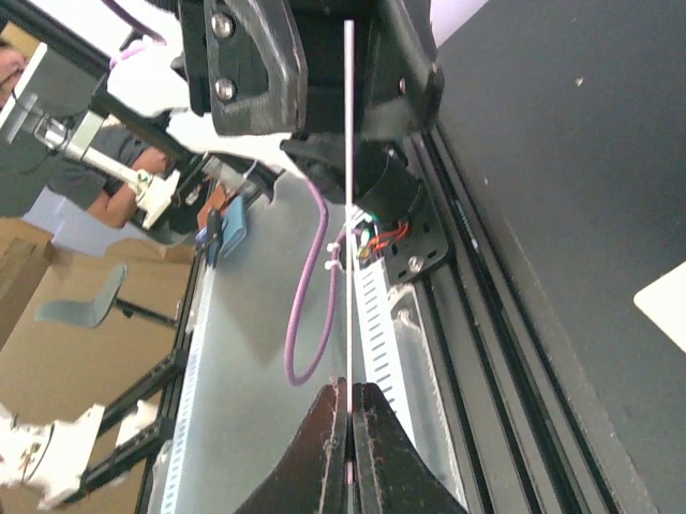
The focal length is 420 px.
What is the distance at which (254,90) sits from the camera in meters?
0.153

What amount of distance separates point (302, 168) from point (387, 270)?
130 millimetres

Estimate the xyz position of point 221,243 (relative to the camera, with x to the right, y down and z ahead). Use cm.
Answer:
(-21.7, -2.7, 77.6)

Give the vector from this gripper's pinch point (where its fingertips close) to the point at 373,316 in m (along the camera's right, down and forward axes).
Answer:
(0.031, 0.024, 0.318)

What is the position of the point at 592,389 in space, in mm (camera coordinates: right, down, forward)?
(152, 79, 249)

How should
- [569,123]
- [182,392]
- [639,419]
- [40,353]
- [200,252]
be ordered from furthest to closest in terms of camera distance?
[40,353]
[200,252]
[182,392]
[569,123]
[639,419]

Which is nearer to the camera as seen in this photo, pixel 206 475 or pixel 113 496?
pixel 206 475

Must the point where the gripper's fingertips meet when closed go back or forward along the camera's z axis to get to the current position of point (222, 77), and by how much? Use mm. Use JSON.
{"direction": "forward", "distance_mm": 57}

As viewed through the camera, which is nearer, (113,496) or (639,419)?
(639,419)

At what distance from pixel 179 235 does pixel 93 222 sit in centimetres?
247.1

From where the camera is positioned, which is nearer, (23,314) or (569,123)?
(569,123)

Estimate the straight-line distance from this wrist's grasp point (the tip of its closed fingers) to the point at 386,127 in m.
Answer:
0.100

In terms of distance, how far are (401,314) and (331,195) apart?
0.128 meters

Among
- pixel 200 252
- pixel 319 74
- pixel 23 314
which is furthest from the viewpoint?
pixel 23 314

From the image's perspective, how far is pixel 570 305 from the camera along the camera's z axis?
28.1cm

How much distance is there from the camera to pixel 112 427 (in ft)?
2.658

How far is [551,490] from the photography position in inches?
9.35

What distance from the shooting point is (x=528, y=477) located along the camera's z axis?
0.251 meters

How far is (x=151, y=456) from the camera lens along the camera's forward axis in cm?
63.1

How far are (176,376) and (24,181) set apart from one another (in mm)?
477

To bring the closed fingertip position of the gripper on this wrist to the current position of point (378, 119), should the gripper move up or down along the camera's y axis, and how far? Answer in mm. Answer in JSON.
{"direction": "up", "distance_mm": 86}

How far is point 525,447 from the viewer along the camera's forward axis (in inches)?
10.22

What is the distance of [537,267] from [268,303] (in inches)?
14.65

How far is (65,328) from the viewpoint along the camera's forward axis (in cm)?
249.8

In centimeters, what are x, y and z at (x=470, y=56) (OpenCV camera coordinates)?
(16.1, -24.7, 50.9)

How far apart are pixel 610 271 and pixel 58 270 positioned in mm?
3826

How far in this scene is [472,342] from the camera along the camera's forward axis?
32.1cm
